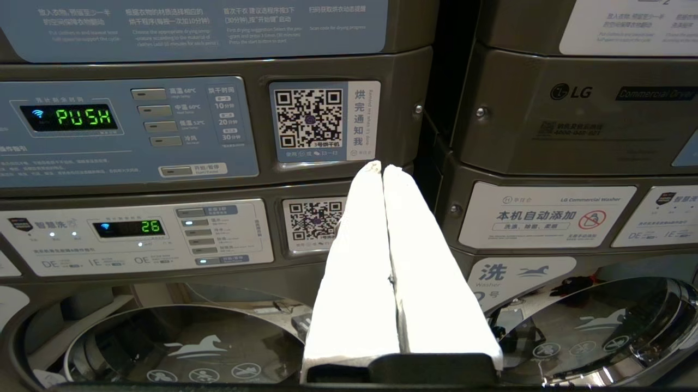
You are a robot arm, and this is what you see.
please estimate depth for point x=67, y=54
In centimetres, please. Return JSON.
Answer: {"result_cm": 27.7}
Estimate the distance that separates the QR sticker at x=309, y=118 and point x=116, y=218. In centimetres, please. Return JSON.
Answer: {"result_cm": 24.0}
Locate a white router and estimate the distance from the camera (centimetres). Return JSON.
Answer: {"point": null, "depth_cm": null}
